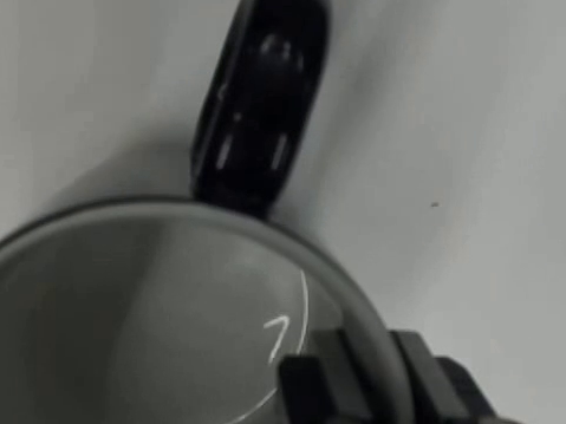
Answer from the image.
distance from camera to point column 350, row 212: 255mm
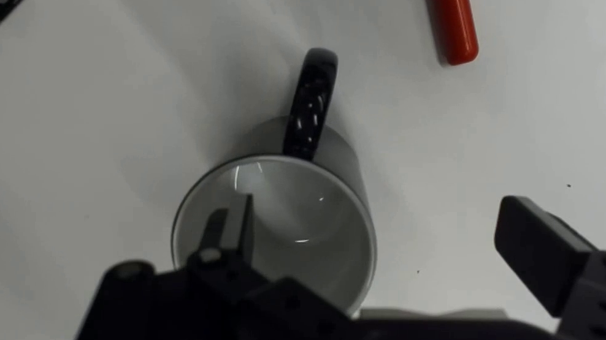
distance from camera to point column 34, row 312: 317mm
